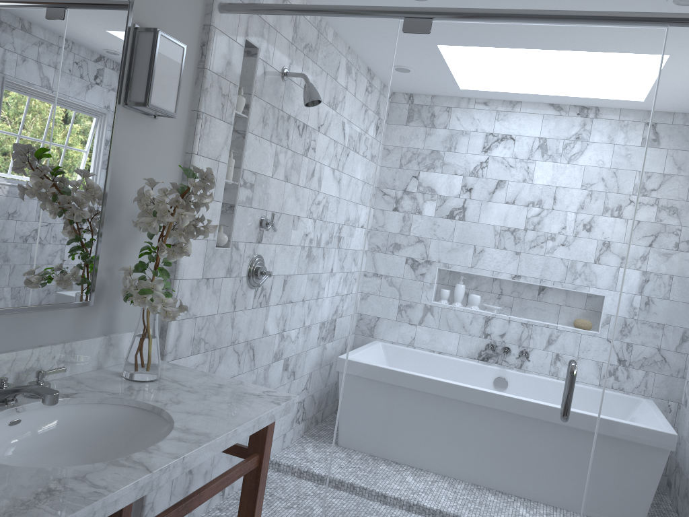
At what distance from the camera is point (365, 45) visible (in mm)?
6681

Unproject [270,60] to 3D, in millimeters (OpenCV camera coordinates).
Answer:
(-765, -2039, 6141)

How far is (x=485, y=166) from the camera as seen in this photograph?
6.59 m

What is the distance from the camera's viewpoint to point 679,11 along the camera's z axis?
2.43 meters

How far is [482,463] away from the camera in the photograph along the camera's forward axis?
4.70 m

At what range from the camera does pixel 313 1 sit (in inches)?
116

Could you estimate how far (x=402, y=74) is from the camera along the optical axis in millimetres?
6903

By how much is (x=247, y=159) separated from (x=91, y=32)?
156 inches

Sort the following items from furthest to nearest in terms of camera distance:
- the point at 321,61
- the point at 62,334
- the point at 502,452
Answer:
1. the point at 321,61
2. the point at 502,452
3. the point at 62,334

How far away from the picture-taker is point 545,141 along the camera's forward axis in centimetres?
656

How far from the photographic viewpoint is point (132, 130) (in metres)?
1.99

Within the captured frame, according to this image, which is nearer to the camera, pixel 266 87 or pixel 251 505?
pixel 251 505

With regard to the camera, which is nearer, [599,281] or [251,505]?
[251,505]

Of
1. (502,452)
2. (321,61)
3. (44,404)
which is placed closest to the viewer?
(44,404)

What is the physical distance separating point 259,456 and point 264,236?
365cm

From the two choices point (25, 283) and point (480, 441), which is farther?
point (480, 441)

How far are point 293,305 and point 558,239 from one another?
2.80 metres

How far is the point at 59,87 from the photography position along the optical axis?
1.65 metres

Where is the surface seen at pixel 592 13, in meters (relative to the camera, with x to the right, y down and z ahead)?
(0.76, -0.75, 1.83)

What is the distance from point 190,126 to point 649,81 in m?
5.69

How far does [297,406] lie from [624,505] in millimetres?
2712

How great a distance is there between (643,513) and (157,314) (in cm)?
421

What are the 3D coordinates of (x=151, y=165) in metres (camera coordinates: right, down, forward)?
(-0.68, -0.33, 2.11)
